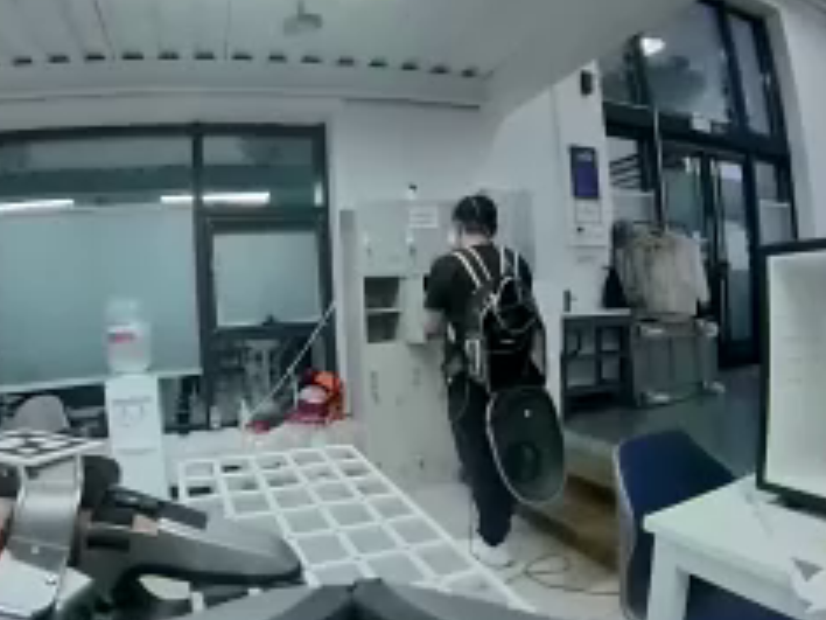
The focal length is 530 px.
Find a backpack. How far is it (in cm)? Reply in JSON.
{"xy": [477, 317], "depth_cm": 197.9}
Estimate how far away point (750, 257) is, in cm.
457.7
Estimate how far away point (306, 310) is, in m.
3.65
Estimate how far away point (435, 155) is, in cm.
364.9
